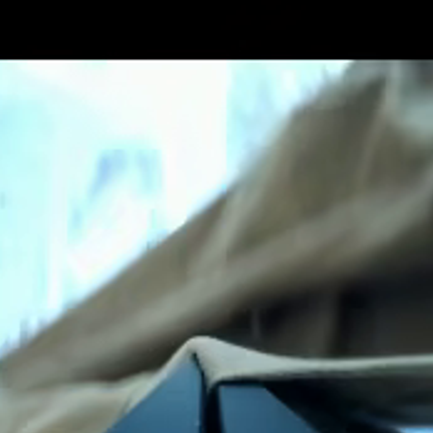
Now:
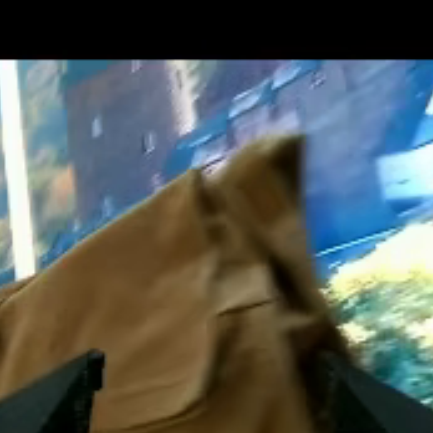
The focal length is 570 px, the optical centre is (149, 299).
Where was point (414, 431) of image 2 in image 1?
on the gripper
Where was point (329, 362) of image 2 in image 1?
on the gripper
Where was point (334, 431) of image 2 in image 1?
on the gripper
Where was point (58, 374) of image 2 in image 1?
on the gripper
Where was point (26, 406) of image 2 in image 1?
on the gripper
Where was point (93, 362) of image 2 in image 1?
on the gripper
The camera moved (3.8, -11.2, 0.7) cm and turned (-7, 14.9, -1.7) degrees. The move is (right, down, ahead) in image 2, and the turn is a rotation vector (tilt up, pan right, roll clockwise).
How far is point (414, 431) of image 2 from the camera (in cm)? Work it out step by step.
In image 1: it moves with the camera, so can't triangulate
Estimated depth ≈ 11.4 cm
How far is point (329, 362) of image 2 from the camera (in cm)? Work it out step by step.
In image 1: it moves with the camera, so can't triangulate
Estimated depth ≈ 15.7 cm
